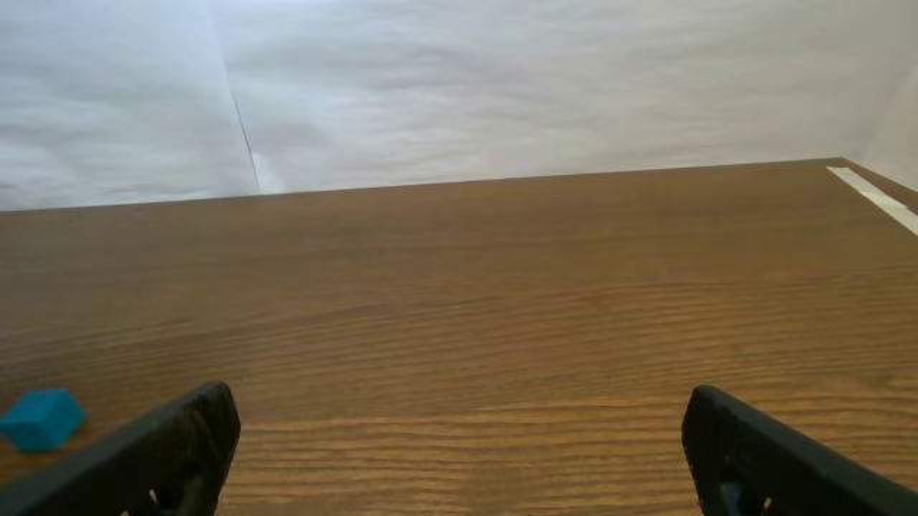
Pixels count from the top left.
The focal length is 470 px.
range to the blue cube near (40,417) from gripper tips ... 13.0 in.
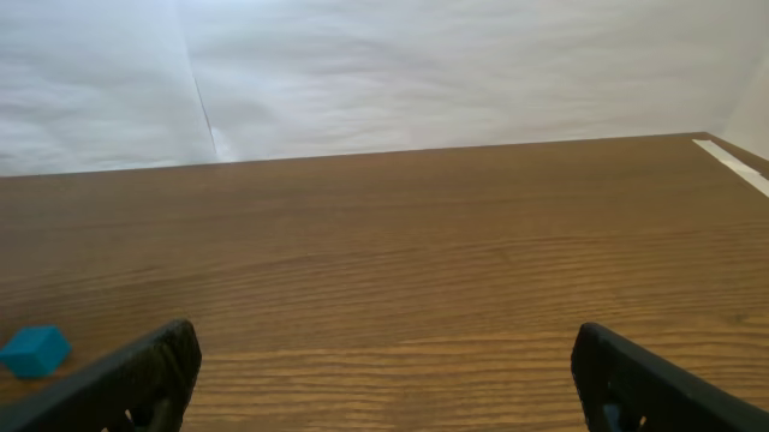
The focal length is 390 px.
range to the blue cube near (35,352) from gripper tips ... 12.9 in.
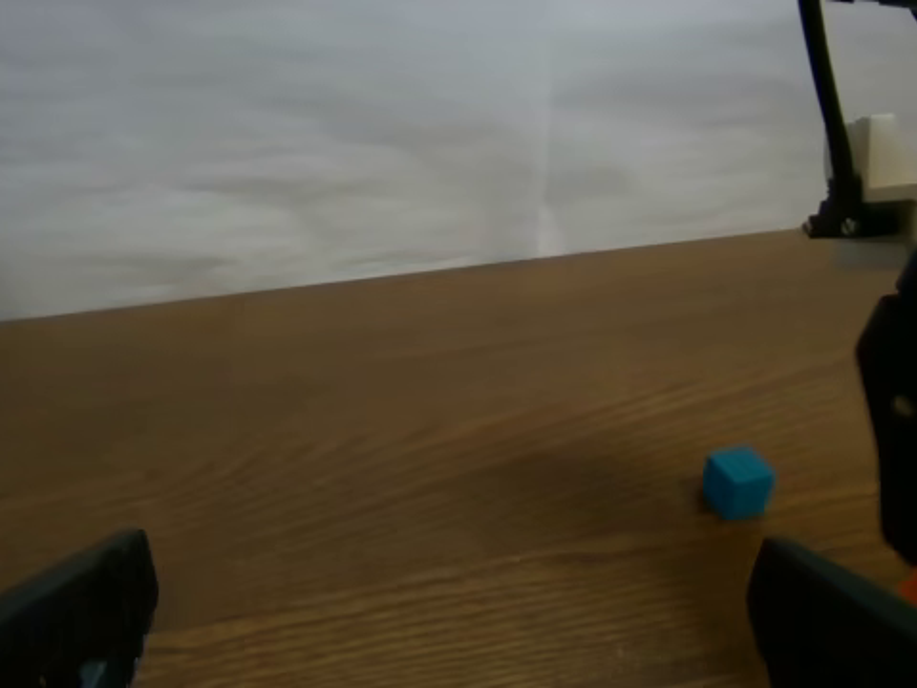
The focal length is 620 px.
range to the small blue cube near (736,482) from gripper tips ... 11.1 in.
